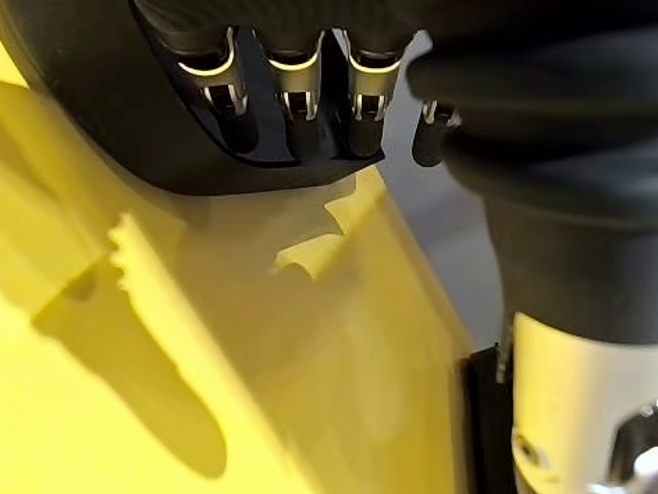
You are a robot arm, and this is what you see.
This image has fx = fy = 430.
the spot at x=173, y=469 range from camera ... 5 inches
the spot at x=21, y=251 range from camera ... 5 inches
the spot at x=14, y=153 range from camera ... 5 inches
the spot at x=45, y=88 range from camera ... 6 inches
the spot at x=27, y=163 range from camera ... 5 inches
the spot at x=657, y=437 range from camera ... 3 inches
